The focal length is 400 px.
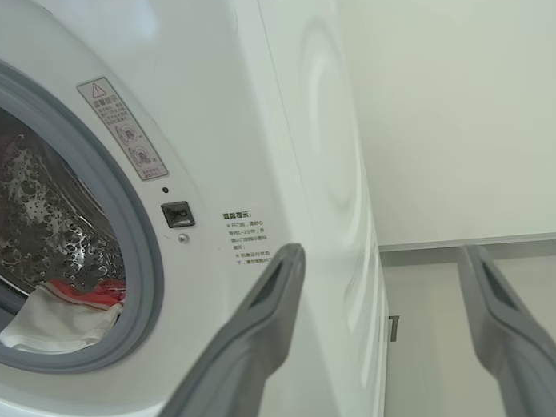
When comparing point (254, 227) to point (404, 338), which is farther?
point (404, 338)

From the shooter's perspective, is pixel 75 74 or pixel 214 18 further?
pixel 75 74

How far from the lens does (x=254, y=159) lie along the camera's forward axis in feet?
0.917

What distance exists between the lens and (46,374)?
454 mm

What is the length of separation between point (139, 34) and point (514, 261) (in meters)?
0.938

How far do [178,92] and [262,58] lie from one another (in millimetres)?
58

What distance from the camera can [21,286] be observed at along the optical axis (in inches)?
21.35

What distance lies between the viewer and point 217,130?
10.98 inches

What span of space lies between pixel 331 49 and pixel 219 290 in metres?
0.349

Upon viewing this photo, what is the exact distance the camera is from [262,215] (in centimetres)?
29.4

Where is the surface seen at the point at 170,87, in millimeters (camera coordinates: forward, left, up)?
(279, 66, 76)

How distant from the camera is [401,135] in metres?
0.851

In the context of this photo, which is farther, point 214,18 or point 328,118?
point 328,118

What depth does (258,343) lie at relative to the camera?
0.260 ft

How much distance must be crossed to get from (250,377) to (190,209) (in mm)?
262

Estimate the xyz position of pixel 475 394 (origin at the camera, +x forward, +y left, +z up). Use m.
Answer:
(0.582, -0.326, -0.313)

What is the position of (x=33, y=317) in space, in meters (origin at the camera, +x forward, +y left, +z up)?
(0.503, 0.278, -0.127)

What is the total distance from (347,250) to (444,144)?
1.595 feet

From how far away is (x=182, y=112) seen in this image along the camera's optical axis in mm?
281

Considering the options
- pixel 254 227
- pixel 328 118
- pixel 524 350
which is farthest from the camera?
pixel 328 118

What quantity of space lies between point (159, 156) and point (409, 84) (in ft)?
2.124

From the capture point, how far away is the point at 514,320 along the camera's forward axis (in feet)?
0.238

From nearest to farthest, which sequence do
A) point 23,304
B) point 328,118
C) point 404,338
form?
point 328,118
point 23,304
point 404,338
